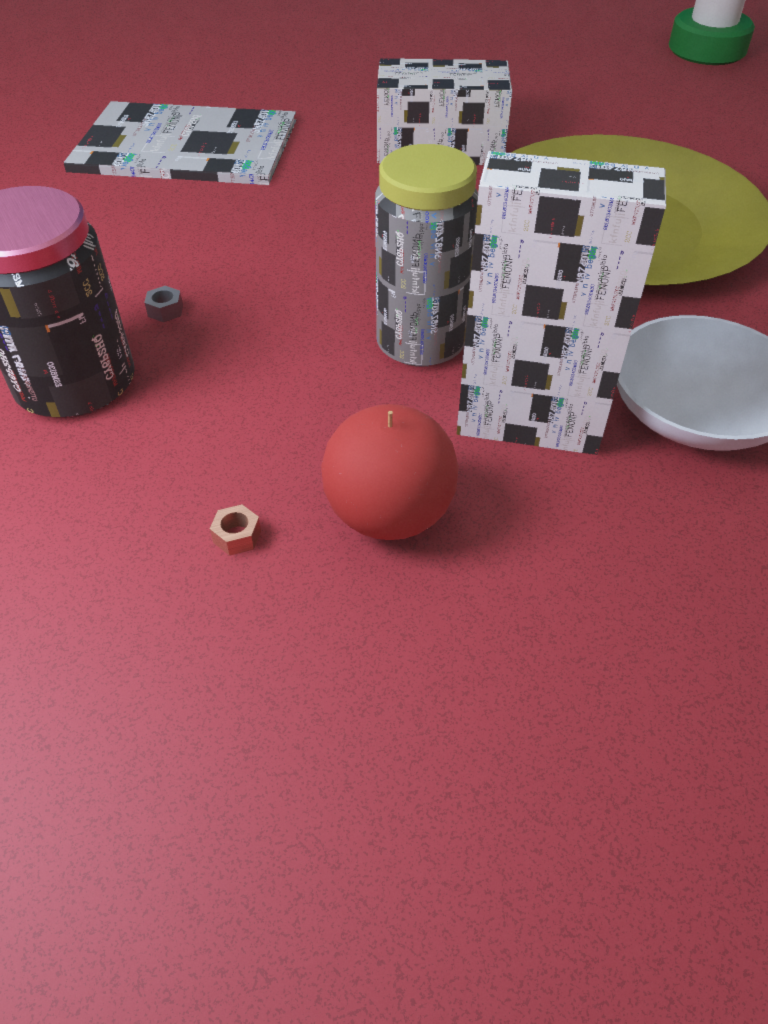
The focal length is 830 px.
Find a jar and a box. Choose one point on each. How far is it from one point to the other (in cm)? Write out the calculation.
Jar: pixel (424, 252), depth ≈ 53.3 cm
Box: pixel (443, 105), depth ≈ 76.7 cm
Difference across the image ≈ 21.1 cm
Depth difference = 76.7 − 53.3 = 23.4 cm
Distance = √(difference across the image² + depth difference²) = √(21.1² + 23.4²) = 31.5 cm
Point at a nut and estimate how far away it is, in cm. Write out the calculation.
Position in the image: (231, 521)
Opposite edges: (211, 535), (259, 524)
Size in the image = √((259 − 211)² + (535 − 524)²) = 49 px
Real size ≈ 2.9 cm
Distance = focal length × real size ÷ size in the image = 830 × 2.9 ÷ 49 = 49.1 cm
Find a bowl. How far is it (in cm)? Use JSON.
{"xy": [698, 381], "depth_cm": 59.4}
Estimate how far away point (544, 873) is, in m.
0.38
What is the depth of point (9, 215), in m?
0.50
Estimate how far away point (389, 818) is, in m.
0.39
